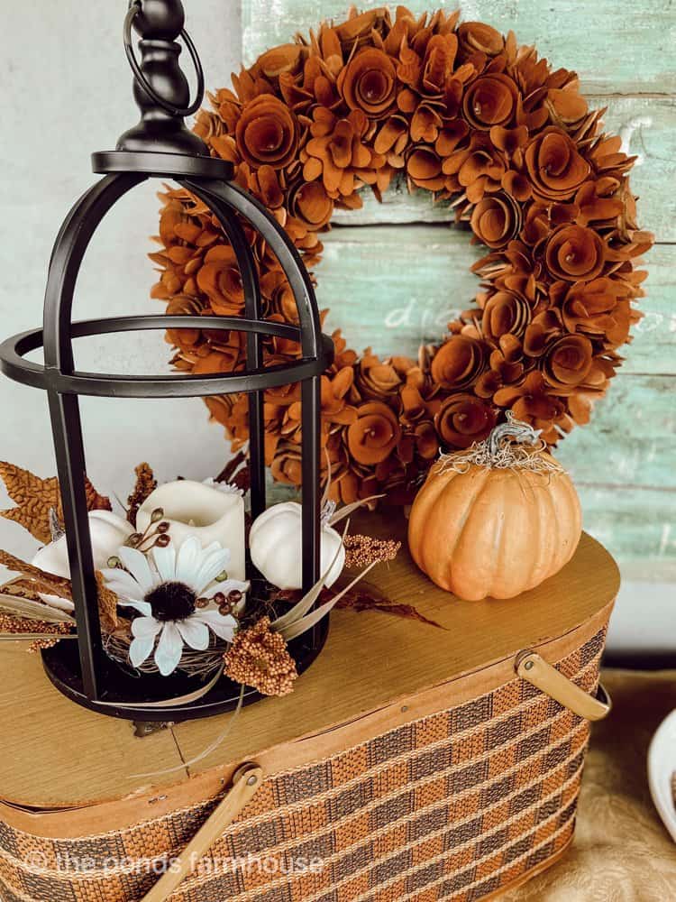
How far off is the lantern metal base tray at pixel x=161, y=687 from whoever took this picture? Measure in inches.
about 23.8 inches
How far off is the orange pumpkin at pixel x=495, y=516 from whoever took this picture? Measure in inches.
about 27.1 inches
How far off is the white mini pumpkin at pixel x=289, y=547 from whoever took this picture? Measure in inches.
about 25.2 inches
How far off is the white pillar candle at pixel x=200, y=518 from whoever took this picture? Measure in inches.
about 25.7 inches
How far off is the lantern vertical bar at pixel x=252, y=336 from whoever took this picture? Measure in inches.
about 26.7 inches
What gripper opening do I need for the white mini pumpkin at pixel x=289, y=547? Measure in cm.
about 7.0 centimetres
